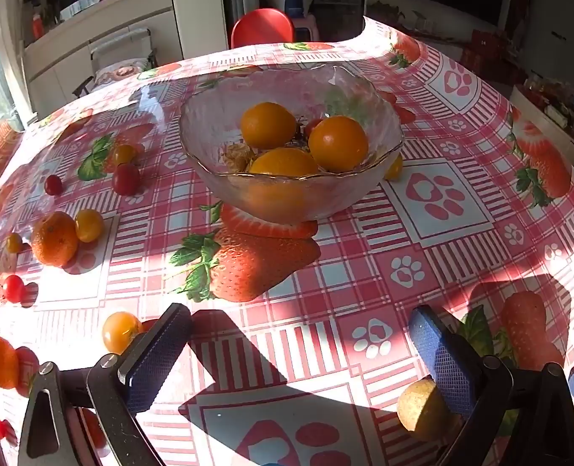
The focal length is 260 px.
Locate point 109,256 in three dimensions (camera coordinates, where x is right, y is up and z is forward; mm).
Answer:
(-110, -15, 135)

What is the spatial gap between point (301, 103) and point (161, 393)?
0.192 metres

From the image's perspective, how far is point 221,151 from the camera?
151 mm

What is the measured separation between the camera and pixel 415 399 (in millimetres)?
75

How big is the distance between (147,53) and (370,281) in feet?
5.371

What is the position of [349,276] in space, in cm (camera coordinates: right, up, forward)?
(3.0, -2.1, 12.4)

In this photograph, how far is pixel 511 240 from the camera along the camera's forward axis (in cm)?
12.7

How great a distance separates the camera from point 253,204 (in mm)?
117

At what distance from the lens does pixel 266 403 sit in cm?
9.1

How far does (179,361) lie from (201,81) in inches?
12.43

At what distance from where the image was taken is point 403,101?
0.227 metres

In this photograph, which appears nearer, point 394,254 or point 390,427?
point 390,427

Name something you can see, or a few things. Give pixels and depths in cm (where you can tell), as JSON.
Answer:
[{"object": "tangerine", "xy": [55, 238]}, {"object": "glass bowl", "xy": [292, 192]}, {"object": "red chair", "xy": [261, 28], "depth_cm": 91.6}, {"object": "pale yellow fruit", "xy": [421, 409], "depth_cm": 7.0}]

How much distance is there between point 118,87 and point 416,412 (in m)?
0.517

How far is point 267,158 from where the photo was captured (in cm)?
12.6

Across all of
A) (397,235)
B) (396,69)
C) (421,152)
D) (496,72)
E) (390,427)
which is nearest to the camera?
(390,427)

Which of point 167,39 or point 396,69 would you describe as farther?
point 167,39

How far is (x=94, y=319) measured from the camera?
111mm
